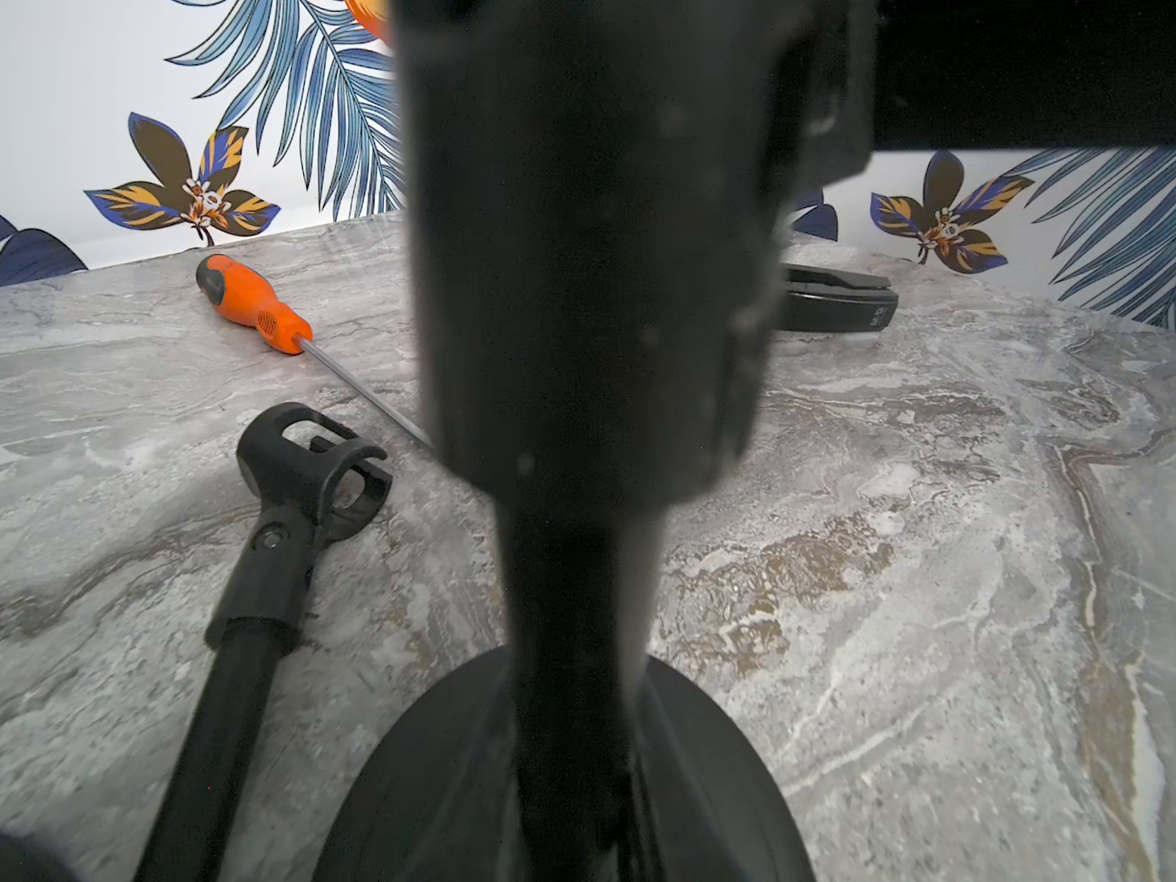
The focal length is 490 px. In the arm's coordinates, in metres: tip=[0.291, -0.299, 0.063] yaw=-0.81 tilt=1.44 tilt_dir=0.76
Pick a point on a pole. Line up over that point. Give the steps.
Pole: pixel (240, 688)
Where the gripper would land: (564, 821)
Error right in the image ≈ -0.087 m
Error up in the image ≈ 0.019 m
Image right, in the arm's axes = (cos(yaw), sin(yaw)) = (cos(-0.81), sin(-0.81)) = (0.689, -0.724)
Image up, in the arm's axes = (-sin(yaw), cos(yaw)) = (0.724, 0.689)
Move = error right × image right + error up × image up = -0.087 × (0.689, -0.724) + 0.019 × (0.724, 0.689) = (-0.046, 0.076) m
Target = tip + move = (0.291, -0.299) + (-0.046, 0.076) = (0.245, -0.223) m
Distance to move = √((-0.046)² + 0.076²) = 0.089 m
Lined up before the move (within 0.02 m)? 0.089 ≥ 0.02, so no
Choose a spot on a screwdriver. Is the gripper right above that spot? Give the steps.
Screwdriver: pixel (255, 306)
Where the gripper would land: (564, 821)
Error right in the image ≈ -0.188 m
Error up in the image ≈ 0.225 m
Image right, in the arm's axes = (cos(yaw), sin(yaw)) = (cos(-0.81), sin(-0.81)) = (0.689, -0.724)
Image up, in the arm's axes = (-sin(yaw), cos(yaw)) = (0.724, 0.689)
Move = error right × image right + error up × image up = -0.188 × (0.689, -0.724) + 0.225 × (0.724, 0.689) = (0.033, 0.291) m
Target = tip + move = (0.291, -0.299) + (0.033, 0.291) = (0.324, -0.008) m
Distance to move = √(0.033² + 0.291²) = 0.293 m
Lined up (within 0.02 m)? 0.293 ≥ 0.02, so no
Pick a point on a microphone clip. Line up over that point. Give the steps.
Microphone clip: pixel (309, 472)
Where the gripper would land: (564, 821)
Error right in the image ≈ -0.093 m
Error up in the image ≈ 0.081 m
Image right, in the arm's axes = (cos(yaw), sin(yaw)) = (cos(-0.81), sin(-0.81)) = (0.689, -0.724)
Image up, in the arm's axes = (-sin(yaw), cos(yaw)) = (0.724, 0.689)
Move = error right × image right + error up × image up = -0.093 × (0.689, -0.724) + 0.081 × (0.724, 0.689) = (-0.005, 0.123) m
Target = tip + move = (0.291, -0.299) + (-0.005, 0.123) = (0.286, -0.176) m
Distance to move = √((-0.005)² + 0.123²) = 0.123 m
Lined up before the move (within 0.02 m)? 0.123 ≥ 0.02, so no
